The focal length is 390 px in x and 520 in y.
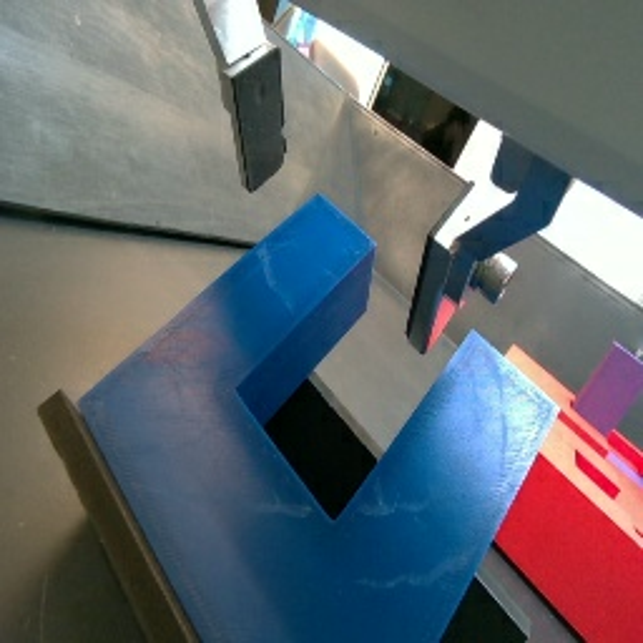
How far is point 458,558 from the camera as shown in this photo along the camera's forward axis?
92mm

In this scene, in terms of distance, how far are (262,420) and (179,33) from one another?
0.983 ft

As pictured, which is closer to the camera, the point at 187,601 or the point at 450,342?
the point at 187,601

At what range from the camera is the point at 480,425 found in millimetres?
153

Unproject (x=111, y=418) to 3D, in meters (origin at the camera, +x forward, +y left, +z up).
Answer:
(0.108, 0.056, -0.020)

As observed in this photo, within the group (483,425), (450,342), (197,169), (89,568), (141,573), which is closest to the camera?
(141,573)

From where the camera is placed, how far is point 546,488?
0.713ft

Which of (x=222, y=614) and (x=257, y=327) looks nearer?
(x=222, y=614)

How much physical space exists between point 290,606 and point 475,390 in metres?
0.11

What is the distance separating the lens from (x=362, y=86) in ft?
3.29

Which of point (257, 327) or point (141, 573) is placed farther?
point (257, 327)

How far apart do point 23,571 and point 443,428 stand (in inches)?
5.46

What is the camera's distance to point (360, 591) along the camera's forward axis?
88 mm

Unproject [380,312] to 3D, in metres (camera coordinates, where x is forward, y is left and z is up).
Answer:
(0.454, -0.076, 0.007)

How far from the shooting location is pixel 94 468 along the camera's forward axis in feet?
0.30

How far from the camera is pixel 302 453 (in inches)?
5.95

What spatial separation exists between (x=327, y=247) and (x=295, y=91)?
1.285 ft

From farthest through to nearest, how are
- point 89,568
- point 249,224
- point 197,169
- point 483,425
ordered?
point 249,224, point 197,169, point 483,425, point 89,568

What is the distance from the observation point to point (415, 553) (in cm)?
9.2

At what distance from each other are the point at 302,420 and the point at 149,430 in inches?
2.37

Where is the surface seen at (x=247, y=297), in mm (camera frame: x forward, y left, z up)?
(128, 22, 6)

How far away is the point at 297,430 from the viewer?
15.2 cm

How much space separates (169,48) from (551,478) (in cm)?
35.7
